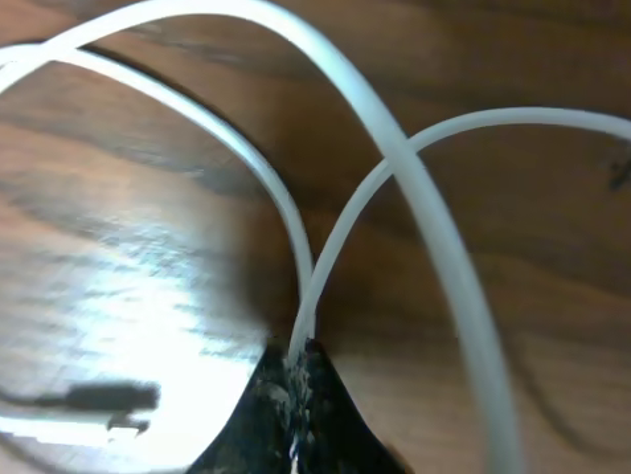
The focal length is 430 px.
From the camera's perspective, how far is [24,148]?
0.090 meters

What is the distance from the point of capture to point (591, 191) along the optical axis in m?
0.097

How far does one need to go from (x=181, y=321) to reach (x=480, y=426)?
0.259 ft

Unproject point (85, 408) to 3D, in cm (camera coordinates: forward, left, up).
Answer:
(10.6, 5.9, -4.4)

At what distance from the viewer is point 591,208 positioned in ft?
0.321

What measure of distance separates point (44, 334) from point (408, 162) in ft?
0.314

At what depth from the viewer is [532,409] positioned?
110 millimetres

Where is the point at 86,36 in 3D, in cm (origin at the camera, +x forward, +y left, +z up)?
(8.5, 4.7, 4.2)

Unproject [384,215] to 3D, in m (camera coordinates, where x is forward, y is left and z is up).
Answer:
(0.096, -0.015, 0.005)

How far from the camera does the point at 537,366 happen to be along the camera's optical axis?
0.107m

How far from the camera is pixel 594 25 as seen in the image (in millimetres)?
89

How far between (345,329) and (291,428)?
0.037 meters

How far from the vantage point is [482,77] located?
3.56 inches

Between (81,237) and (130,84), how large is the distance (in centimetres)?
3.7

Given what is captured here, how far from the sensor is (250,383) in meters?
0.105

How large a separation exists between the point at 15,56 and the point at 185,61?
36 millimetres

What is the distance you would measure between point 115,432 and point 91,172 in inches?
2.65

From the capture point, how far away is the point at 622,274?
10.2 centimetres
